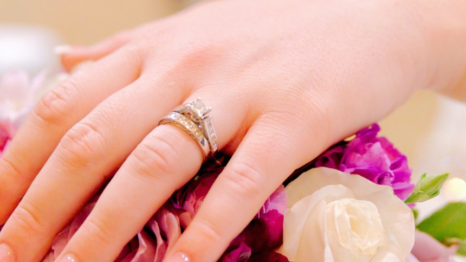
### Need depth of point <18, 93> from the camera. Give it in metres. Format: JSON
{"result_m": 0.296}

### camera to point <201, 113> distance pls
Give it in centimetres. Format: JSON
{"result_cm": 22.2}

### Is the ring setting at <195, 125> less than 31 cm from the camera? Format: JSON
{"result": true}

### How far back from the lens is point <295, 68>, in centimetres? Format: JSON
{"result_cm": 24.6}

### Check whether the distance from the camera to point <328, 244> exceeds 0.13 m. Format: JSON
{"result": true}

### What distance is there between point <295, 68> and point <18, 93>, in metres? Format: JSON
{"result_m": 0.123}

